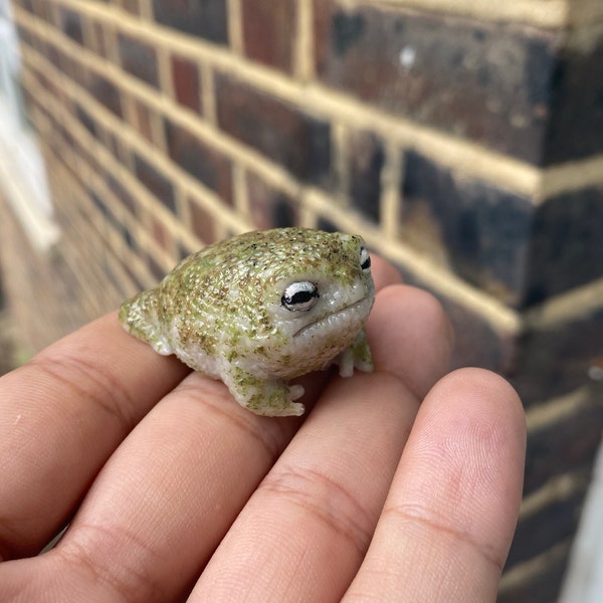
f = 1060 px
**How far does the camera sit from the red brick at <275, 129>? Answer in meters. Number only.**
0.910

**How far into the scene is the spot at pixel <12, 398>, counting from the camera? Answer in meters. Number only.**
0.701

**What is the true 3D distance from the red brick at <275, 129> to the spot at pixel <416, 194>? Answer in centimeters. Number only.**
17.1

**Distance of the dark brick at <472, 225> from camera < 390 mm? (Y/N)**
N.

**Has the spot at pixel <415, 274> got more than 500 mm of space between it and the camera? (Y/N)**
Y.

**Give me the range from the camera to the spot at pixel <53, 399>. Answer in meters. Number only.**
0.712

